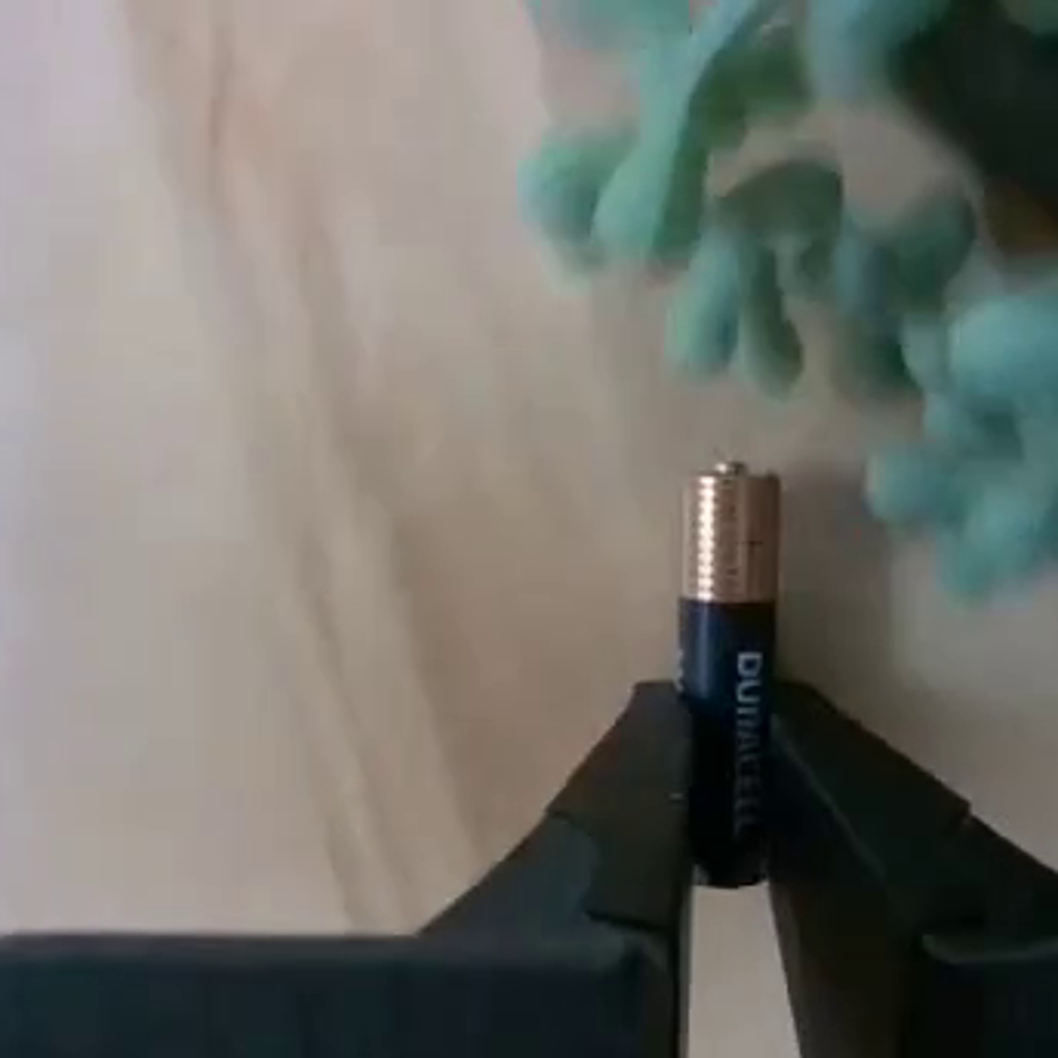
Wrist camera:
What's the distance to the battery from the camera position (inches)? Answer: 4 inches
